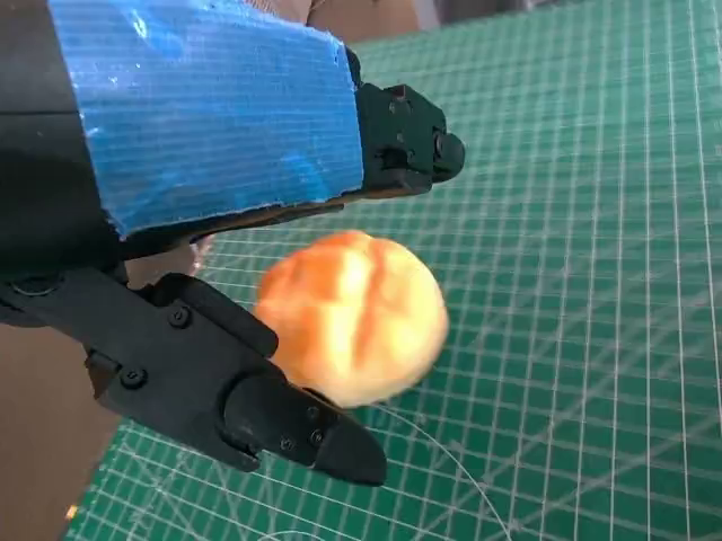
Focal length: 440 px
What's the z-distance of pixel [565, 149] from the camera? Round it. Tell me briefly.
Close to 21 cm.

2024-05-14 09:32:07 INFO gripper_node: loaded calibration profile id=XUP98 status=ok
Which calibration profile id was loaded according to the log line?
XUP98

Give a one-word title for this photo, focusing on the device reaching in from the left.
Gripper

Say the depth of the round bun @ [351, 315]. Round it. Tell me briefly.
Around 15 cm.

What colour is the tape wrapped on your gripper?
Bright blue

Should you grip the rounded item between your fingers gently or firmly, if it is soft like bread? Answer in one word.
Gently

Please identify which of pixel [134, 477] and pixel [641, 260] is nearest the camera. Tell me briefly.
Going with pixel [641, 260].

Hey, which is nearer the camera, pixel [415, 442] or pixel [461, 224]? Answer in a sentence.
Pixel [415, 442] is closer to the camera.

